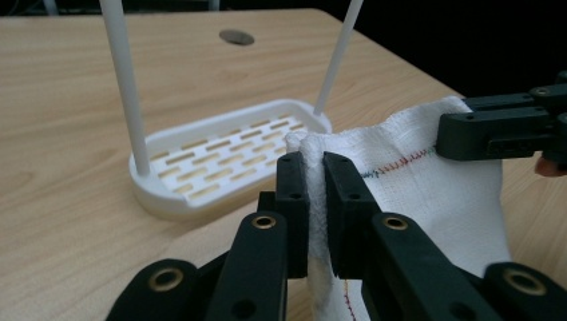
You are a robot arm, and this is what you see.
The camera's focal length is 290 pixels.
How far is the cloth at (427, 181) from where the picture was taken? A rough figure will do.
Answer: about 124 mm
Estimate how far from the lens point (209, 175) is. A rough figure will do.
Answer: about 204 mm
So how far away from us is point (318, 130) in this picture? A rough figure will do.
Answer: about 260 mm
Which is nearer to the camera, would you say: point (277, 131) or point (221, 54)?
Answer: point (277, 131)
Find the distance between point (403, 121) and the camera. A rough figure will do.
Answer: about 127 mm
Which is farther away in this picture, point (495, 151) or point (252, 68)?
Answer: point (252, 68)
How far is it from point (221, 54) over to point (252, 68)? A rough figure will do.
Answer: about 45 mm
